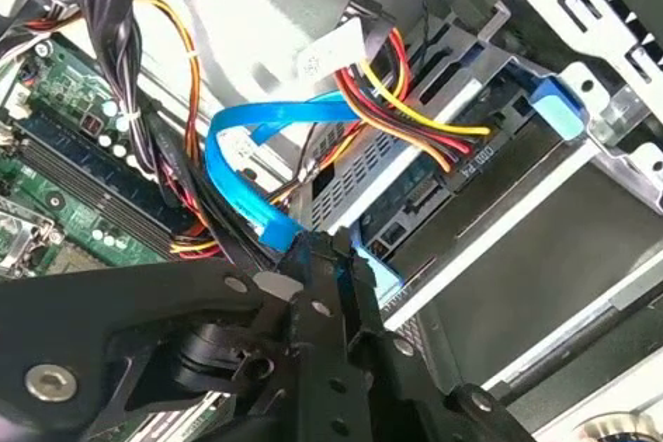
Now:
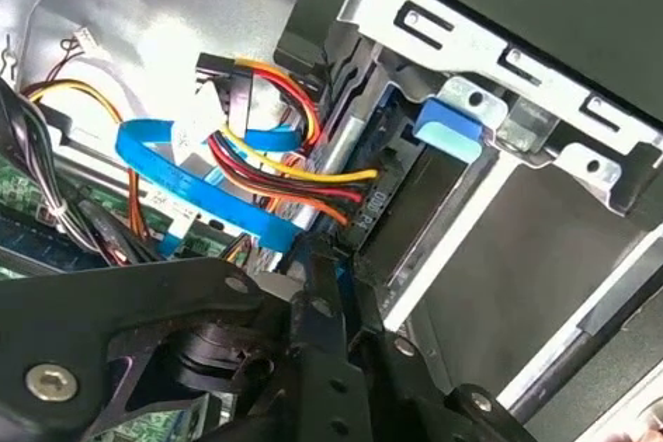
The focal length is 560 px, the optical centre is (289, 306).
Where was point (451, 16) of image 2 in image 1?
[602, 6]
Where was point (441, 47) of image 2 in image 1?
[586, 31]
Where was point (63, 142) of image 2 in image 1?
hidden
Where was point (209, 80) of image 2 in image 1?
[357, 17]
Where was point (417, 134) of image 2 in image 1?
[534, 104]
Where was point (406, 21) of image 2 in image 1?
[567, 2]
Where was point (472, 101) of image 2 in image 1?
[584, 87]
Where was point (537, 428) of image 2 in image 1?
[554, 384]
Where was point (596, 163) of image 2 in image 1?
[661, 164]
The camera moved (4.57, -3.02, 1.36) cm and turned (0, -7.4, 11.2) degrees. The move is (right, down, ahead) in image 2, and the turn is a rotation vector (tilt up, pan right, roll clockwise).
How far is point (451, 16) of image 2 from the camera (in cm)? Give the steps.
Match in image 1: (602, 6)
Lens distortion: small
With the camera's turn undone = (602, 6) rotated by (0, 7.4, -11.2) degrees = (632, -85)
Shift in x = 632 - 451 = 181 px
Pixels from centre = 632 - 289 = 343 px
Depth = (focal length * move right - pixels from centre * move ahead) / shift = (560 * 4.57 - 343 * 1.36) / 181 = (2559.2 - 466.48) / 181 = 2092.72 / 181 = 11.6 cm
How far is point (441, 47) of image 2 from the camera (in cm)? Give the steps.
Match in image 1: (586, 31)
Lens distortion: small
With the camera's turn undone = (586, 31) rotated by (0, 7.4, -11.2) degrees = (619, -54)
Shift in x = 619 - 441 = 178 px
Pixels from centre = 619 - 289 = 330 px
Depth = (focal length * move right - pixels from centre * move ahead) / shift = (560 * 4.57 - 330 * 1.36) / 178 = (2559.2 - 448.8) / 178 = 2110.4 / 178 = 11.9 cm
